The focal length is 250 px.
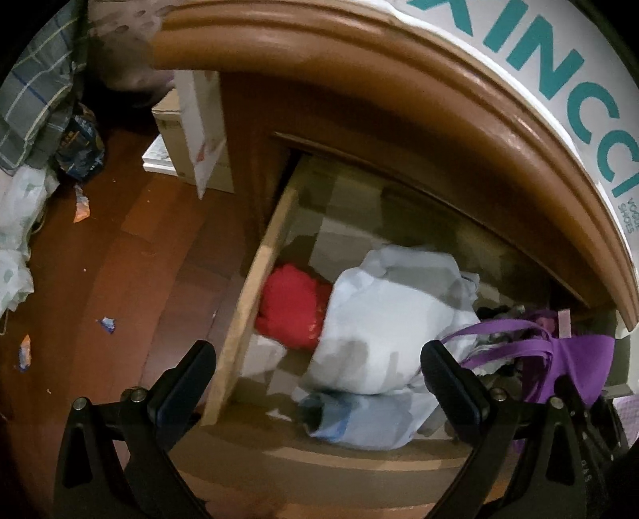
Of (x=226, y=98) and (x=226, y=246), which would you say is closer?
(x=226, y=98)

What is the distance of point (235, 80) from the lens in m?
0.085

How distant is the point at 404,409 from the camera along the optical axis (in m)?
0.167

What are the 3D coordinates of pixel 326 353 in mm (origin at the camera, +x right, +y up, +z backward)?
(6, -59, -171)

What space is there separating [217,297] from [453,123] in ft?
1.589

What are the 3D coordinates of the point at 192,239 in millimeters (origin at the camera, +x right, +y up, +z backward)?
(-277, 70, -488)

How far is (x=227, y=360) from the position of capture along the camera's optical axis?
0.494 ft

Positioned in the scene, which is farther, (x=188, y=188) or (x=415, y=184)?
(x=188, y=188)

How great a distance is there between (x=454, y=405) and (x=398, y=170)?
0.116 m

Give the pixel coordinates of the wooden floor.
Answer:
(100, 260)

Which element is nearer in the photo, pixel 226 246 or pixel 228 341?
pixel 228 341

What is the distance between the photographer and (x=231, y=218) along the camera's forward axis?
20.51 inches

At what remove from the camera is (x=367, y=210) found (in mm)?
282

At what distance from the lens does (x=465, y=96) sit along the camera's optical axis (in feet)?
0.183

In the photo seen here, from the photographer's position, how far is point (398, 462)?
141 mm

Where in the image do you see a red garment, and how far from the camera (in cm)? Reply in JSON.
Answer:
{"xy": [292, 308], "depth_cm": 19.1}

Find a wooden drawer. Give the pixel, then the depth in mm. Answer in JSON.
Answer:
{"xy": [256, 288], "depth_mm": 169}

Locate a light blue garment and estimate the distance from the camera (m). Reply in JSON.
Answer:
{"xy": [360, 419], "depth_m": 0.155}

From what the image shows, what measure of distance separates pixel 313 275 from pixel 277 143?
143 mm

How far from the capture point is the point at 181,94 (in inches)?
4.07

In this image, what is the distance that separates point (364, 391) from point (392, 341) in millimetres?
44
